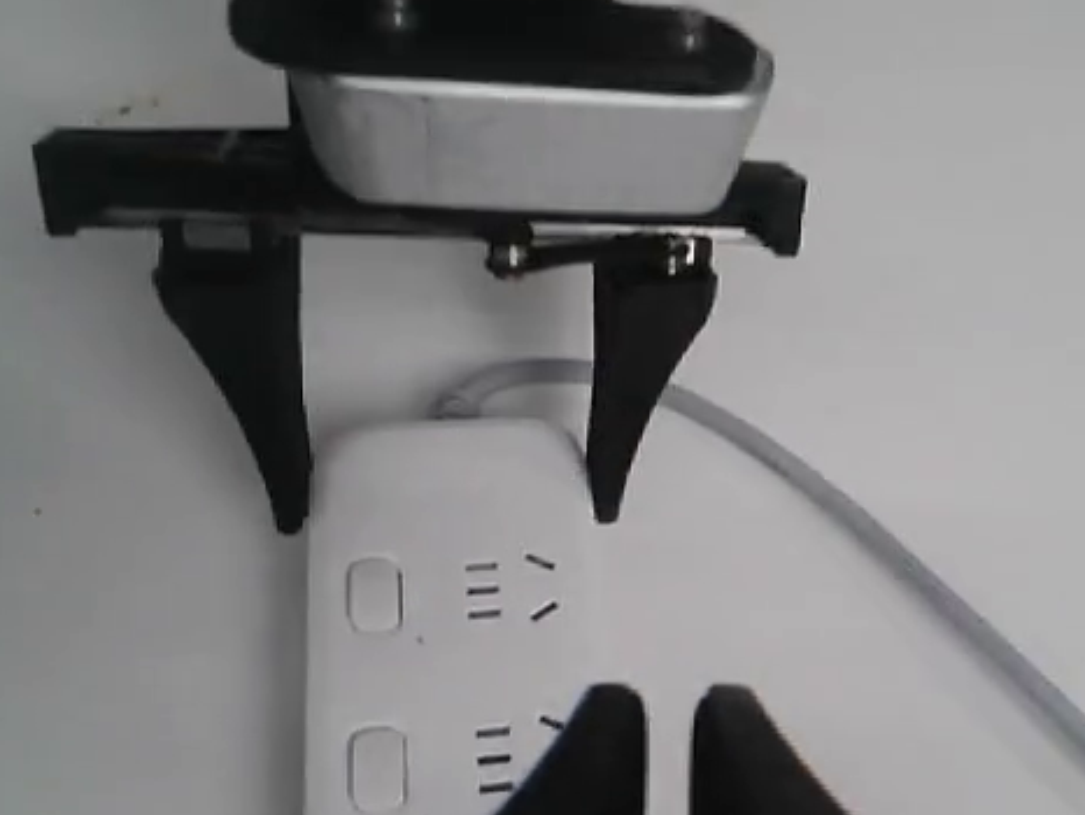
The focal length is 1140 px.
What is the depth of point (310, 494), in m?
0.29
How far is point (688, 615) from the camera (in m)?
0.32
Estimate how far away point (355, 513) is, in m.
0.29
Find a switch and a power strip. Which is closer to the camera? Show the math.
Switch: pixel (380, 750), depth ~ 26.0 cm
Power strip: pixel (452, 529), depth ~ 29.2 cm
Depths: 26.0 < 29.2
Closer to the camera: switch
